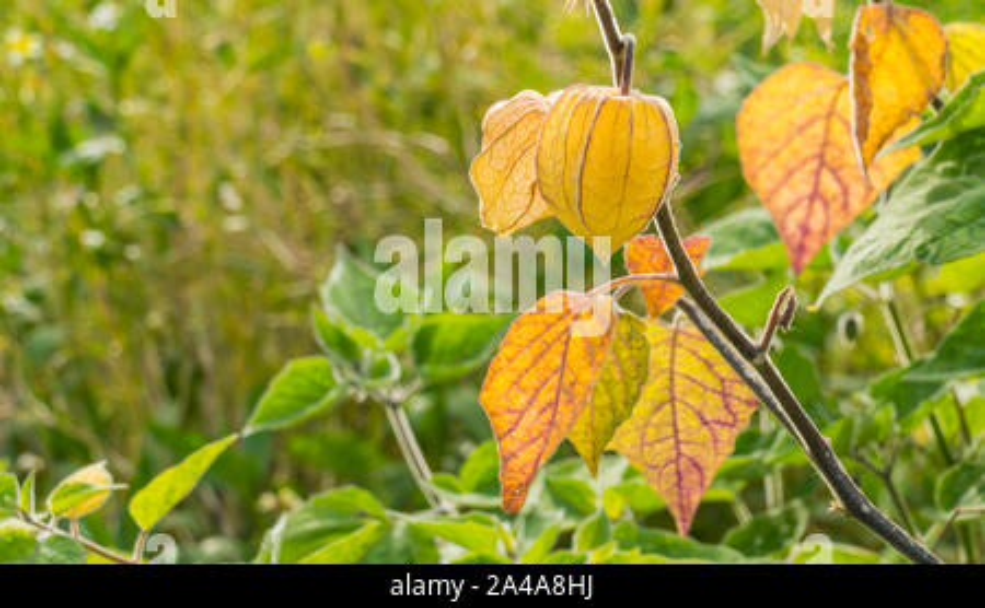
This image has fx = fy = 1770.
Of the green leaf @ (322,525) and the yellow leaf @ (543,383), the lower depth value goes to the yellow leaf.
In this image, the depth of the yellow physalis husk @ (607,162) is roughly 40 centimeters.
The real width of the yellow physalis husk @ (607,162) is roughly 3 centimeters.
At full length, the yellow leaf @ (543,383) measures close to 5 centimeters.
